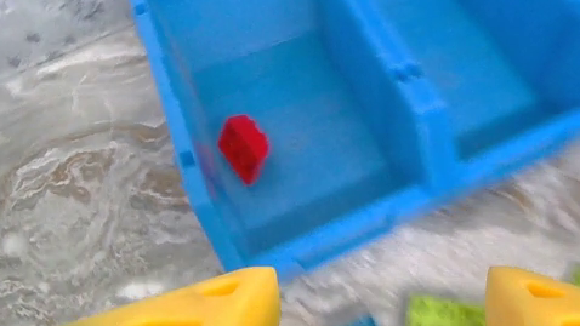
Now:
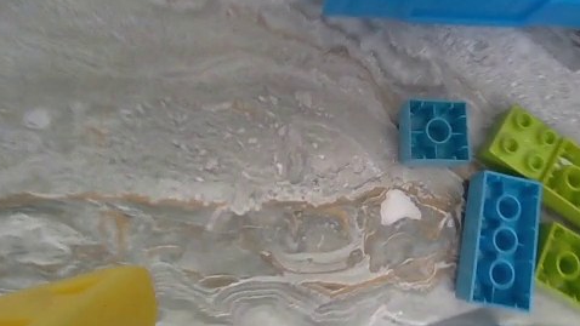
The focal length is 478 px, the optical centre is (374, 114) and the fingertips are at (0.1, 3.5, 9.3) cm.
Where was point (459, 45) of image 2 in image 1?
[359, 261]
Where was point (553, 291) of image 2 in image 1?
out of view
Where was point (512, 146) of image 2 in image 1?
out of view
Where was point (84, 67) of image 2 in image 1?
out of view
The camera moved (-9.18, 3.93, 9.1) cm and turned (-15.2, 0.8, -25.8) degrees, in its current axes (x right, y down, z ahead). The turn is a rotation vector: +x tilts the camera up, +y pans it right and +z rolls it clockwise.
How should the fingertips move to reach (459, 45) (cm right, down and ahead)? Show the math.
Same point in image 1: (359, 261)
Lens distortion: small
Corrected for the turn = (359, 261) rotated by (15.2, -0.8, 25.8) degrees = (321, 112)
Shift in x = 321 - 459 = -138 px
Pixels from centre = 321 - 374 = -53 px
Depth = (focal length * move right - pixels from centre * move ahead) / shift = (478 * (-9.18) - (-53) * 9.1) / (-138) = (-4388.04 - (-482.3)) / (-138) = -3905.74 / (-138) = 28.3 cm
Right of the camera = (x - centre x) * depth / focal length = (459 - 374) * 28.3 / 478 = 5.0 cm
Down from the camera = (y - centre y) * depth / focal length = (45 - 114) * 28.3 / 478 = -4.1 cm
From the fingertips = (right, down, depth) - fingertips = (5.0, -4.1, 28.3) - (0.1, 3.5, 9.3) = (4.9, -7.6, 19.0) cm
Between the fingers? no
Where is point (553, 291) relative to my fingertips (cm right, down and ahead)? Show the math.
Same point in image 1: out of view, so can't triangulate
Depth ~ 23.1 cm
Right of the camera = (x - centre x) * depth / focal length = (553 - 374) * 23.1 / 478 = 8.7 cm
Down from the camera = (y - centre y) * depth / focal length = (291 - 114) * 23.1 / 478 = 8.6 cm
From the fingertips = (right, down, depth) - fingertips = (8.7, 8.6, 23.1) - (0.1, 3.5, 9.3) = (8.6, 5.1, 13.8) cm
Between the fingers? no
